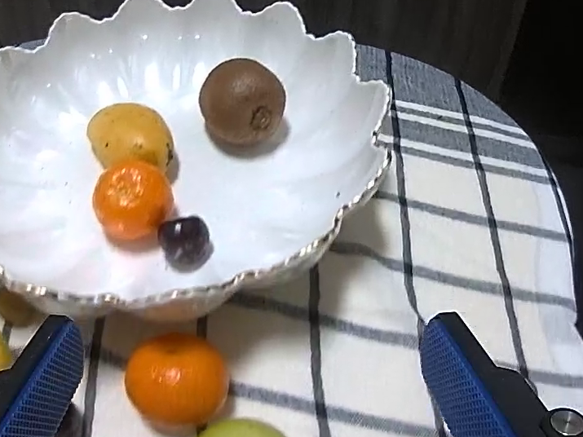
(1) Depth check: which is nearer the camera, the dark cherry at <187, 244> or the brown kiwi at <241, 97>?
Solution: the dark cherry
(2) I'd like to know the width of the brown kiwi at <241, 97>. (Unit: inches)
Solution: 2 in
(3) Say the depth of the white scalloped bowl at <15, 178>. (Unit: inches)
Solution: 13 in
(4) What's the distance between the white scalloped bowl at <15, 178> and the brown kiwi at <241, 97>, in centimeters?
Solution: 16 cm
